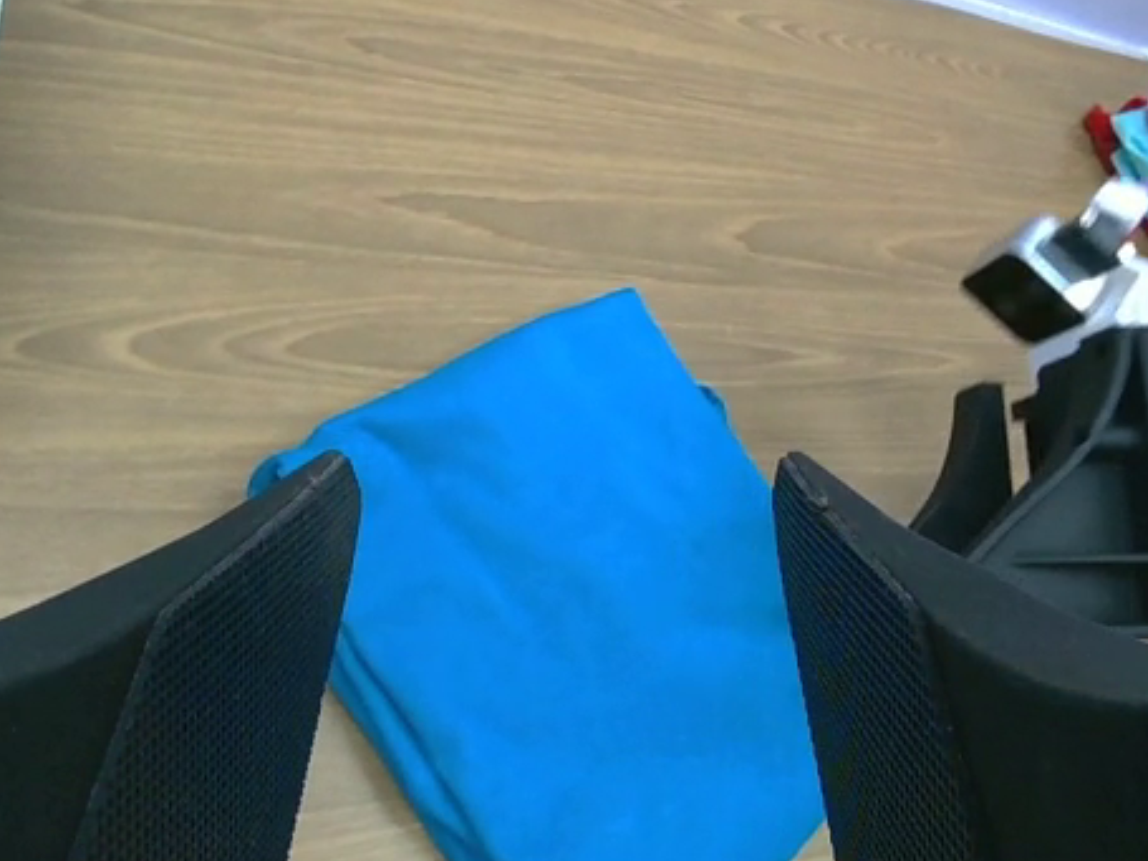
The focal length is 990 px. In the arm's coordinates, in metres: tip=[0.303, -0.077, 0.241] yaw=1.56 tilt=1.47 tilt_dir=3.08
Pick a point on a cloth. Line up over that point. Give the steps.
Cloth: at (563, 665)
Going straight down, the gripper lands at: (302, 756)
Gap right in the image ≈ 0.083 m
Gap up in the image ≈ 0.033 m
Image right, in the arm's axes = (cos(yaw), sin(yaw)) = (cos(1.56), sin(1.56)) = (0.011, 1.000)
Image up, in the arm's axes = (-sin(yaw), cos(yaw)) = (-1.000, 0.011)
Move = gap right × image right + gap up × image up = 0.083 × (0.011, 1.000) + 0.033 × (-1.000, 0.011) = (-0.032, 0.083) m
Goal = tip + move = (0.303, -0.077) + (-0.032, 0.083) = (0.271, 0.006) m
Distance to move = √((-0.032)² + 0.083²) = 0.089 m
Lined up before the move (within 0.02 m)? 0.089 ≥ 0.02, so no
